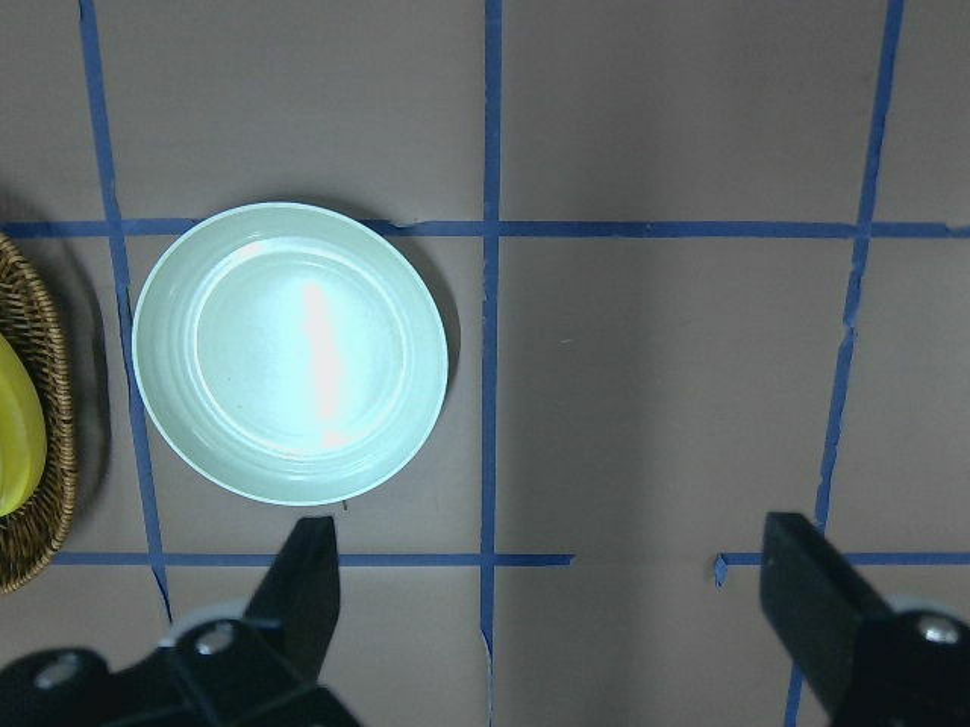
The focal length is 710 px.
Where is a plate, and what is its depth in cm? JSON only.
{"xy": [291, 352], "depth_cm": 46.6}
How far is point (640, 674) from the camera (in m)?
0.54
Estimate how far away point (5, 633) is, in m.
0.53
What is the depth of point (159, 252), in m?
0.45
